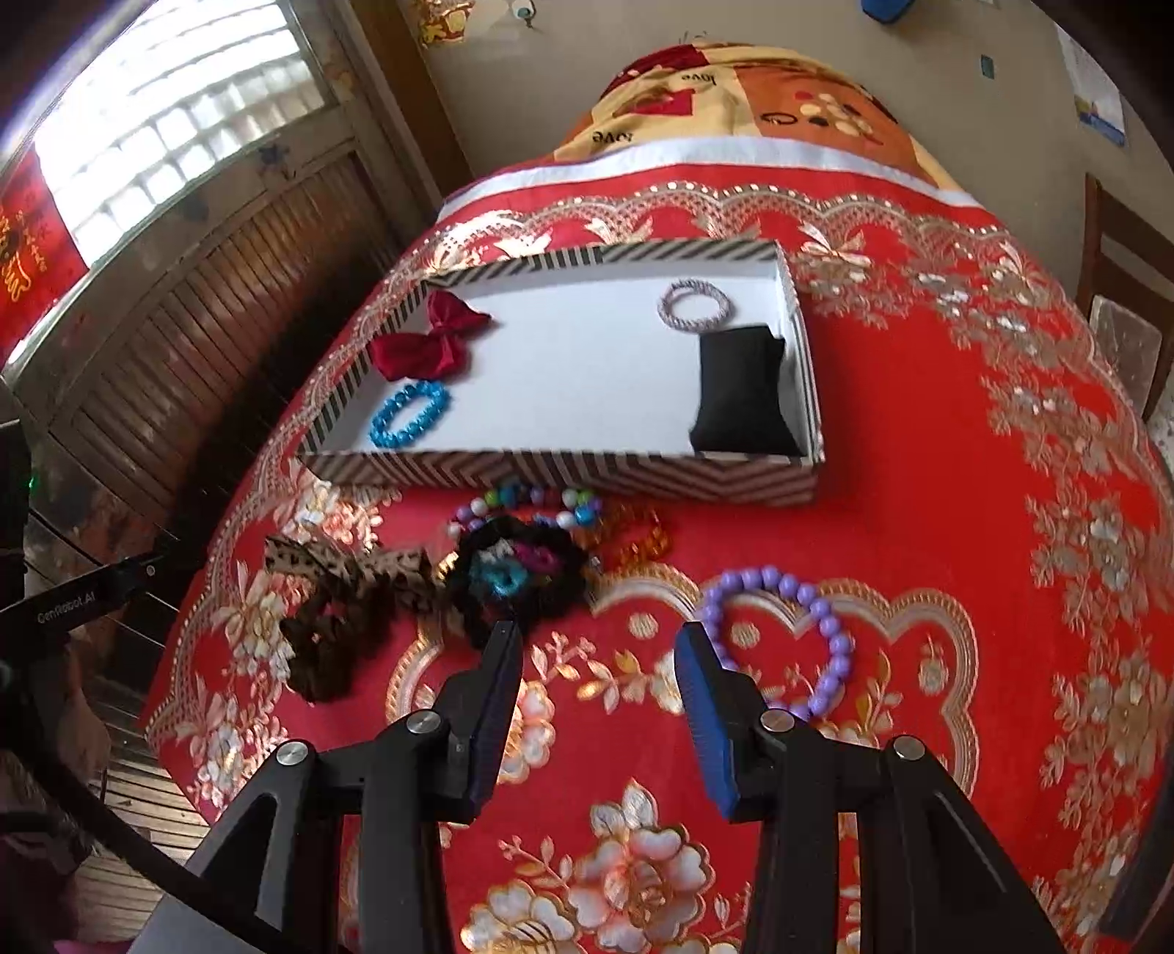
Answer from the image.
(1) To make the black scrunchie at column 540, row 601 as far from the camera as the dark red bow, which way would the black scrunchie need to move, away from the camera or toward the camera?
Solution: away from the camera
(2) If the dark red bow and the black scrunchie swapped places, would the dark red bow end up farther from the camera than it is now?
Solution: no
